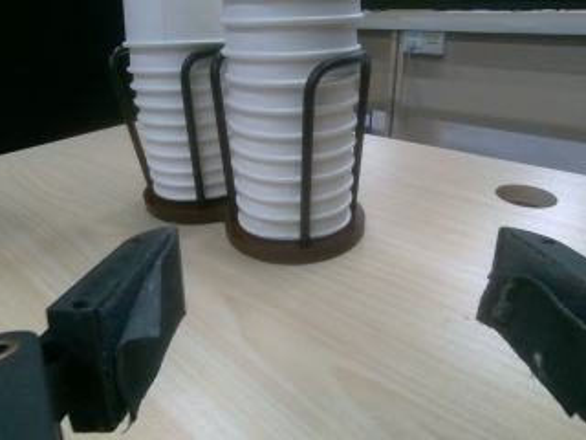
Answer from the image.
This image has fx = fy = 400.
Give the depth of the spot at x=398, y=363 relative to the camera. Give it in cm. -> roughly 18.9 cm
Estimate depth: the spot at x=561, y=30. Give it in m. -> roughly 1.269 m
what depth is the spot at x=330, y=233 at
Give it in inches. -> roughly 10.8 in
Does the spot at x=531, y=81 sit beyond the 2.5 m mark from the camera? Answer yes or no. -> no
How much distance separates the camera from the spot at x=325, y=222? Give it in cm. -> roughly 26.9 cm
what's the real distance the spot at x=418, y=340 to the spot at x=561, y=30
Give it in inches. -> roughly 59.1 in
